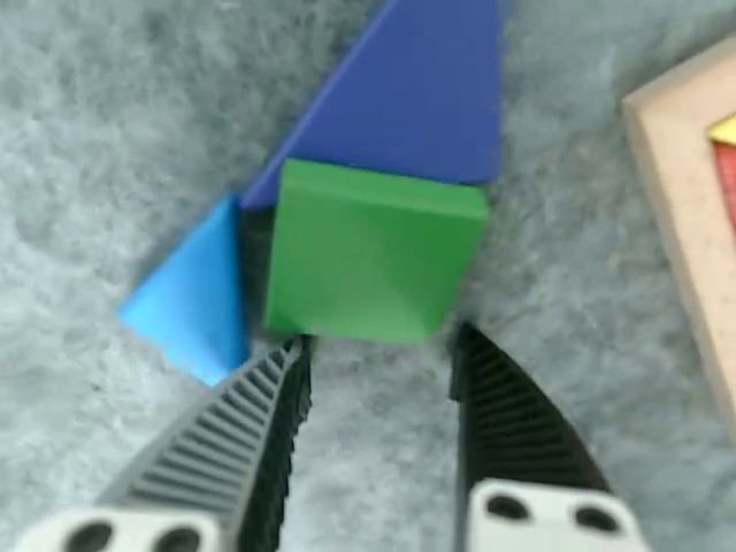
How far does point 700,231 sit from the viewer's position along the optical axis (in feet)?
0.322

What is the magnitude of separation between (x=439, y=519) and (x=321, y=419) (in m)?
0.047

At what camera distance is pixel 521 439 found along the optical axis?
0.089 meters

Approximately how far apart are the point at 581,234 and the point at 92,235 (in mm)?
98

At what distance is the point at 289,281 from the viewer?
0.333 feet

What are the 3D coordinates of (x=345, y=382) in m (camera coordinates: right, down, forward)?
(-0.002, 0.026, 0.121)

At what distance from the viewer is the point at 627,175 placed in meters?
0.101

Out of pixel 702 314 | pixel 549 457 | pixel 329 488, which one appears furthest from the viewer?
pixel 329 488

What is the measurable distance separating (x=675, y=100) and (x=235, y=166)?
0.078 metres

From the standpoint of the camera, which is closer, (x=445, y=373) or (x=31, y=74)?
(x=31, y=74)

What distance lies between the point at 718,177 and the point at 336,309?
74 mm

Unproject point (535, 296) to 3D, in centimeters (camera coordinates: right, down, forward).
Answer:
(3.9, 0.6, 11.3)

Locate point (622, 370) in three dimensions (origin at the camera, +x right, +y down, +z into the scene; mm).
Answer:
(62, 23, 122)

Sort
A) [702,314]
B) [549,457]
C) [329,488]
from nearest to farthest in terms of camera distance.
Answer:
[549,457] → [702,314] → [329,488]

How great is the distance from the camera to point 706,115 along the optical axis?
0.288ft

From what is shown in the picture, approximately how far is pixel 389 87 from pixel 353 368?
62 millimetres

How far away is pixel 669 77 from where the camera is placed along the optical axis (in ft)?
0.295

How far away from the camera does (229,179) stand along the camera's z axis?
10.1 cm

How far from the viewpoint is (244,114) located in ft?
0.314

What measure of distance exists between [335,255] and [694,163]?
0.215 feet

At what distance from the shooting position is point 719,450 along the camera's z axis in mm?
134

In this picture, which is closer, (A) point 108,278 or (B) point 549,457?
(B) point 549,457
